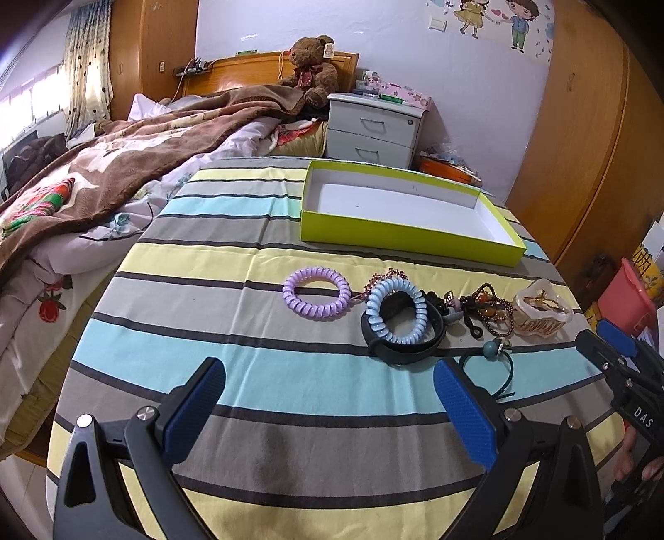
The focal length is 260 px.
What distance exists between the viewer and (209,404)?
0.297 ft

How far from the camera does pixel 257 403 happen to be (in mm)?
140

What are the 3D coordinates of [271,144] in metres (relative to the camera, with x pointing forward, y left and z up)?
(0.804, 0.205, 0.508)

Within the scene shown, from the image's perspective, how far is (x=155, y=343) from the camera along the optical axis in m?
0.156

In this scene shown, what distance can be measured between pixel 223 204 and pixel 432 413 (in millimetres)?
310

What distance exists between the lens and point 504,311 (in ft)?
0.669

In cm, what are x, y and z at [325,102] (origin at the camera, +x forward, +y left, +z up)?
(92.9, 1.4, 82.0)

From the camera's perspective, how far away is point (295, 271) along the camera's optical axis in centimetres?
22.1

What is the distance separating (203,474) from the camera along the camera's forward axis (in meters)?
0.102

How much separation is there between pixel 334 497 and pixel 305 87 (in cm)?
139.1

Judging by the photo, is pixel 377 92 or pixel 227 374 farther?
pixel 377 92

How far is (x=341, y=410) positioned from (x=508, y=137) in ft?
5.228

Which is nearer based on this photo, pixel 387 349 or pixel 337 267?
pixel 387 349

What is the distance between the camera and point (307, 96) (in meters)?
0.932

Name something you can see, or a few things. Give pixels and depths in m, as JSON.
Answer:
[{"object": "striped counter", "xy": [208, 291], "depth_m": 0.195}]

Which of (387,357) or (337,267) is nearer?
(387,357)

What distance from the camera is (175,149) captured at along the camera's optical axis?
624 mm

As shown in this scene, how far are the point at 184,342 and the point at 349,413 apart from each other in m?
0.125
